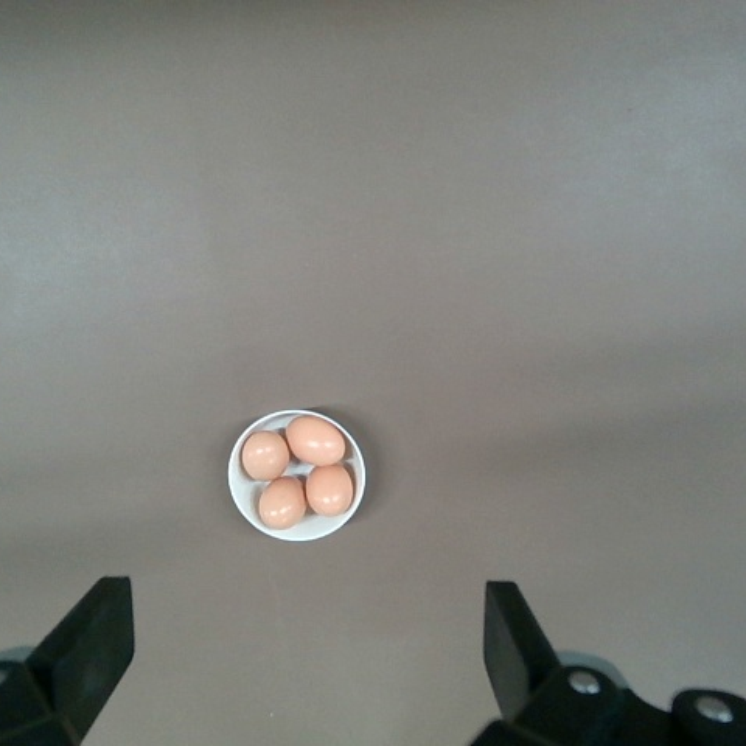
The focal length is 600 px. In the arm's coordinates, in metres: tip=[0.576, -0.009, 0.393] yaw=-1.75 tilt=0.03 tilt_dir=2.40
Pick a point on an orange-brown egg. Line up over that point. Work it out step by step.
Orange-brown egg: at (282, 508)
Spot straight below the gripper: (345, 379)
Offset right in the picture ≈ -0.053 m
Offset up in the picture ≈ -0.100 m
Picture right, in the arm's axes = (cos(yaw), sin(yaw)) = (cos(-1.75), sin(-1.75)) = (-0.178, -0.984)
Picture up, in the arm's axes = (-sin(yaw), cos(yaw)) = (0.984, -0.178)
Move = offset right * picture right + offset up * picture up = -0.053 * (-0.178, -0.984) + (-0.100) * (0.984, -0.178) = (-0.089, 0.070) m
Goal = tip + move = (0.576, -0.009) + (-0.089, 0.070) = (0.487, 0.061) m
Length of the move = sqrt((-0.089)^2 + 0.070^2) = 0.113 m
Lined up before the move (within 0.02 m)? 0.113 >= 0.02, so no
